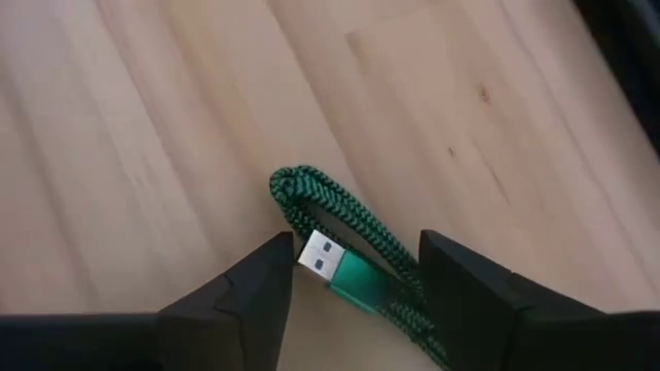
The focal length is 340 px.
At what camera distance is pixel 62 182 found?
11.1 centimetres

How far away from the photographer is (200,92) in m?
0.124

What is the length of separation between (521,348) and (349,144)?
8.9 centimetres

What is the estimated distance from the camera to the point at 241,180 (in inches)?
4.81

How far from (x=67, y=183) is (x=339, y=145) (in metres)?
0.095

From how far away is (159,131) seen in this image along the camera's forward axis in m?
0.119

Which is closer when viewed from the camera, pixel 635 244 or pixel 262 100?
pixel 262 100

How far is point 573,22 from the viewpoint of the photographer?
0.162 meters

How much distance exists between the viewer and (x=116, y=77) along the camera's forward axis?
0.119 meters

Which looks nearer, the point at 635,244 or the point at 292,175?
the point at 292,175

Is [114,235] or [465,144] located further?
[465,144]

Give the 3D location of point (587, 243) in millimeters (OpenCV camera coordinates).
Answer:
(115, 25, 146)

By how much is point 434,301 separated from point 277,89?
0.305 feet

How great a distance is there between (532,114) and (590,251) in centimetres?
6.6

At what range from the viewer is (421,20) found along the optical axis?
5.75 inches

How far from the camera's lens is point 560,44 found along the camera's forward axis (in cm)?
15.9

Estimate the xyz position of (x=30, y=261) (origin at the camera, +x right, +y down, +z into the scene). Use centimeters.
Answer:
(-9.6, 2.4, 10.6)

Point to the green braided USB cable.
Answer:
[361,281]
